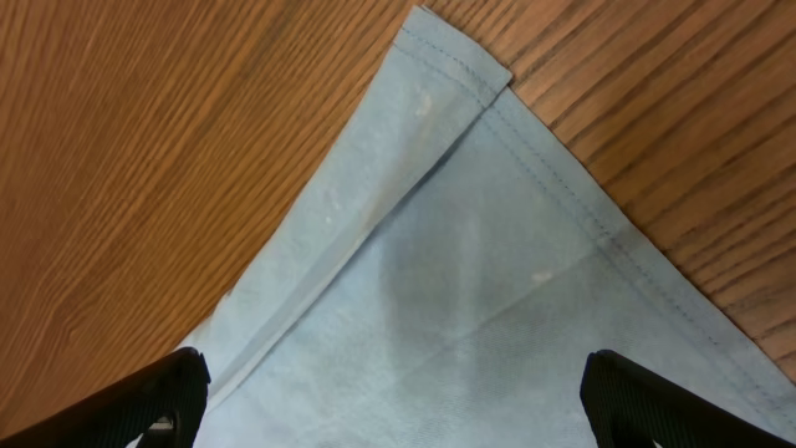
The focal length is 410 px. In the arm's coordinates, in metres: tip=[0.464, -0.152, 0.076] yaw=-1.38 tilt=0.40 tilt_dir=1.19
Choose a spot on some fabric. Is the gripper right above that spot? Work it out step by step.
Fabric: pixel (454, 268)
Where the gripper would land: (459, 268)
Error right in the image: about -0.002 m
Error up in the image: about -0.001 m
Image right, in the arm's axes = (cos(yaw), sin(yaw)) = (cos(-1.38), sin(-1.38)) = (0.190, -0.982)
Image up, in the arm's axes = (-sin(yaw), cos(yaw)) = (0.982, 0.190)
Move = error right * image right + error up * image up = -0.002 * (0.190, -0.982) + (-0.001) * (0.982, 0.190) = (-0.001, 0.002) m
Goal = tip + move = (0.464, -0.152) + (-0.001, 0.002) = (0.463, -0.150) m
Length of the move = sqrt((-0.001)^2 + 0.002^2) = 0.002 m
Lined up (within 0.02 m)? 0.002 < 0.02, so yes
